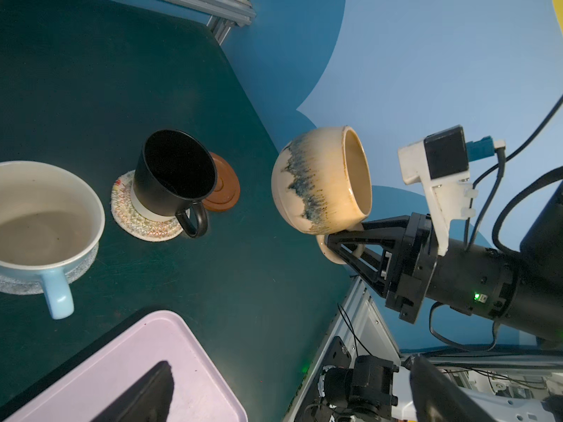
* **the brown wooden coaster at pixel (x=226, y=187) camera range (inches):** 18
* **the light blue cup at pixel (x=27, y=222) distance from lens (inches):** 10
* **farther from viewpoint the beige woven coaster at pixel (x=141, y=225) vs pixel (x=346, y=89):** pixel (x=346, y=89)
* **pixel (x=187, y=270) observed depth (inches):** 14
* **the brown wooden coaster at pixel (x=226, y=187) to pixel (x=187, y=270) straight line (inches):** 6
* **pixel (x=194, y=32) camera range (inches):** 22
